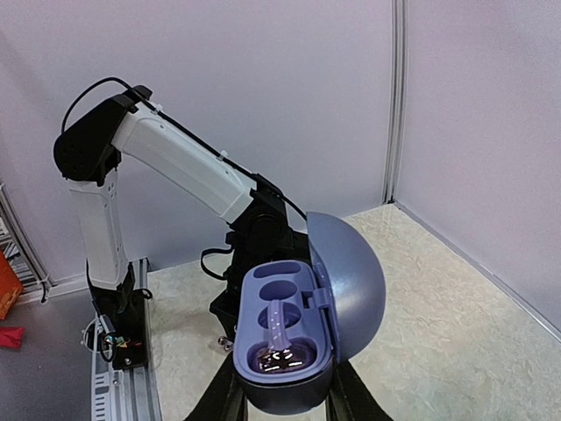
Relative to the camera, pixel 66,229 sits at a depth of fifty-eight centimetres.
Comparing pixel 271,238 with pixel 443,35, the object at greater depth is pixel 443,35.
The depth of pixel 229,218 is thirty-six centimetres.
The camera's distance to pixel 261,329 comes out to eight centimetres.
